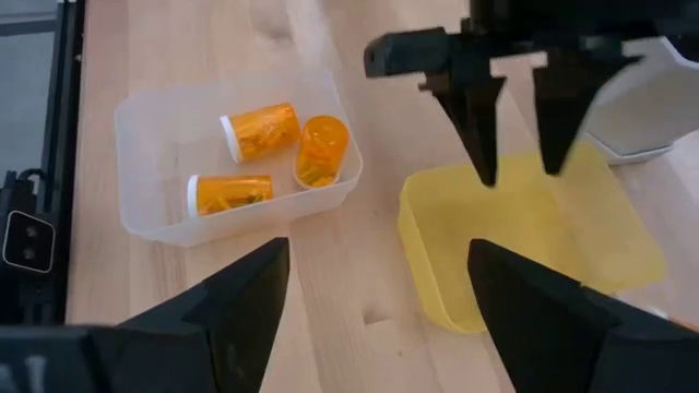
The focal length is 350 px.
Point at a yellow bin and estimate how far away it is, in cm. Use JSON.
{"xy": [564, 219], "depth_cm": 34.5}
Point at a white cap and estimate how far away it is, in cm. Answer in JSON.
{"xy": [232, 138], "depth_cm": 32.3}
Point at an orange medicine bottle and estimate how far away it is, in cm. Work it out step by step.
Location: (326, 134)
Edge pixels: (299, 147), (342, 157)
Apparent span = sqrt((342 - 299)^2 + (157 - 147)^2) = 44 px
True span: about 3.8 cm
Depth = focal length * true span / apparent span = 350 * 3.8 / 44 = 30.2 cm
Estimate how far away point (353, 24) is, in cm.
44.9
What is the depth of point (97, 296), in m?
0.296
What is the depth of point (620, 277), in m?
0.283
